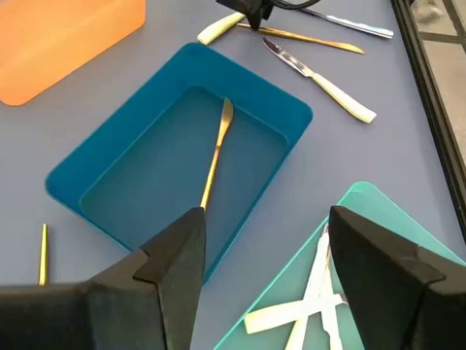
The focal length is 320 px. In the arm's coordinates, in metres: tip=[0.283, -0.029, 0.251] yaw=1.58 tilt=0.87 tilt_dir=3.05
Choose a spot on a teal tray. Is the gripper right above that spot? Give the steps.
Teal tray: at (381, 211)
Where the gripper would land: (214, 309)
Error right in the image ≈ 0.187 m
Error up in the image ≈ 0.103 m
Image right, in the arm's axes = (cos(yaw), sin(yaw)) = (cos(1.58), sin(1.58)) = (-0.009, 1.000)
Image up, in the arm's axes = (-sin(yaw), cos(yaw)) = (-1.000, -0.009)
Move = error right · image right + error up · image up = 0.187 · (-0.009, 1.000) + 0.103 · (-1.000, -0.009) = (-0.105, 0.186) m
New position = tip + move = (0.283, -0.029) + (-0.105, 0.186) = (0.178, 0.157) m
Distance to move = √((-0.105)² + 0.186²) = 0.214 m
Lined up (within 0.02 m)? 0.214 ≥ 0.02, so no
